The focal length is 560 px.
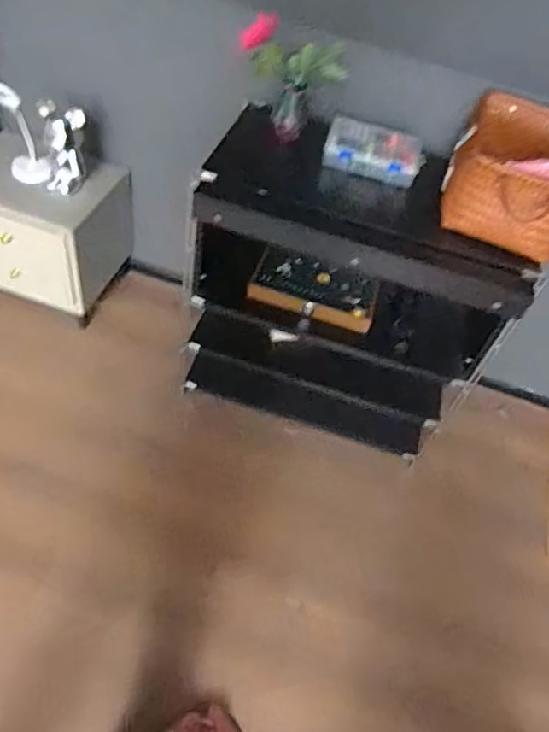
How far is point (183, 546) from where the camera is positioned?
66.02 inches

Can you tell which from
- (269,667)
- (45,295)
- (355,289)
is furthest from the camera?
(45,295)

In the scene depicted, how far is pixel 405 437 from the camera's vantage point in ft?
5.954

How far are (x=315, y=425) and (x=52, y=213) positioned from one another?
1074 millimetres

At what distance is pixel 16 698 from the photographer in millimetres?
1405

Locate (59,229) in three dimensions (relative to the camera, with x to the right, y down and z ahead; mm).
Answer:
(-663, -424, 1724)

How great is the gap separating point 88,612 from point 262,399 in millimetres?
781

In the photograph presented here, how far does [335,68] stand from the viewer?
132.8 cm

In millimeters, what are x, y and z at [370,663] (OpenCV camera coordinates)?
(247, 759, 1473)

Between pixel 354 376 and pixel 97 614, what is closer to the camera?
pixel 97 614

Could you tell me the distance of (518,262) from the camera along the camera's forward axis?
1229mm

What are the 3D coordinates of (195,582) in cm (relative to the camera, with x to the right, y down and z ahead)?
(-22.1, 60.4, 161.3)

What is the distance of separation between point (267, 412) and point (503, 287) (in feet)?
3.025

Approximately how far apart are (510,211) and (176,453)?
1.225 meters

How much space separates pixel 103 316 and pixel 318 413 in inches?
35.81

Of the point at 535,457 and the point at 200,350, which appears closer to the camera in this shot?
the point at 200,350

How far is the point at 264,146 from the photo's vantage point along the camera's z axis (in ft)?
4.697

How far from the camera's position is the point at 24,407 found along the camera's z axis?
1.844 meters

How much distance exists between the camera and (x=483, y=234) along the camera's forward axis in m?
1.242

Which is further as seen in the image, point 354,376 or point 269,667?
point 354,376

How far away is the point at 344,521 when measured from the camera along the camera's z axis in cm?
173.9

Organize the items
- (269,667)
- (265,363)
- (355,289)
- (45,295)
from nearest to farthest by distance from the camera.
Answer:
(269,667) < (355,289) < (265,363) < (45,295)

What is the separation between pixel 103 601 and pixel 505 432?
1.479 meters
